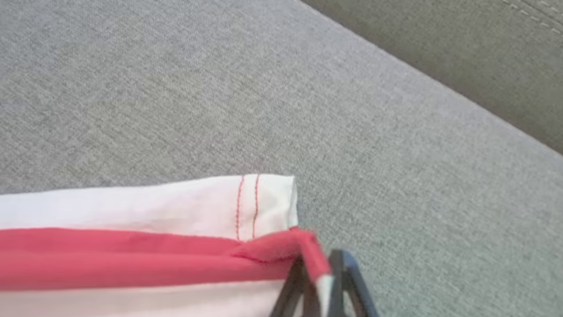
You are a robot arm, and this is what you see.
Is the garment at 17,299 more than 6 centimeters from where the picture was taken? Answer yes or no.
Yes

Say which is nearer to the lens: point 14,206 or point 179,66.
Pretty sure it's point 14,206.

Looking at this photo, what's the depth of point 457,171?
It's about 16.4 centimeters away.

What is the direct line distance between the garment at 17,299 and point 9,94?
7.8 centimeters

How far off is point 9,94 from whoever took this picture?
The camera is 16.6 centimeters from point 9,94.

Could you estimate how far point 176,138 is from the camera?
It's about 16.0 centimeters away.

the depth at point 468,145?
Maybe 17.3 centimeters.

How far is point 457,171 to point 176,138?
Around 10.6 centimeters.

